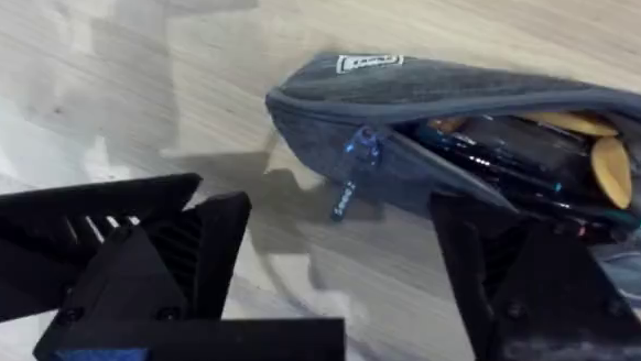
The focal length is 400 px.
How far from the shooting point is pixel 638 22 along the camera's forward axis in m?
0.23

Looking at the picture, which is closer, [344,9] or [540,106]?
[540,106]

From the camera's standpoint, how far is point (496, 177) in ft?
0.75

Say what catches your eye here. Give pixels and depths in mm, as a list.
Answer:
- bag [420,90]: 187 mm
- table [144,45]: 291 mm

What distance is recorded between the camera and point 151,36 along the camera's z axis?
0.949ft

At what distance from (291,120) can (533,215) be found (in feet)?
0.50

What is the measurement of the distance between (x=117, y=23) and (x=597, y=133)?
32.3cm

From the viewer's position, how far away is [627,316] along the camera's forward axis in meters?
0.10

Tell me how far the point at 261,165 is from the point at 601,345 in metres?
0.23

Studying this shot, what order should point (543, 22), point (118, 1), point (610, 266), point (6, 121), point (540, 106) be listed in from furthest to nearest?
point (6, 121) → point (118, 1) → point (543, 22) → point (610, 266) → point (540, 106)

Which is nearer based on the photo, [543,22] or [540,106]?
[540,106]

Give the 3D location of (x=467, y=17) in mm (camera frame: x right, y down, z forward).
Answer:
(94, -104, 251)

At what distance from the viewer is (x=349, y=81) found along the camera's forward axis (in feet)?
0.72

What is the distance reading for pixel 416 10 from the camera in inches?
10.07

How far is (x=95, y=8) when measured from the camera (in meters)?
0.29

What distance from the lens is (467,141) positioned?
227mm

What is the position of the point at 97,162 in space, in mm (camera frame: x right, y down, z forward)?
(-168, -14, 310)

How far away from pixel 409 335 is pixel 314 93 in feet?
0.61
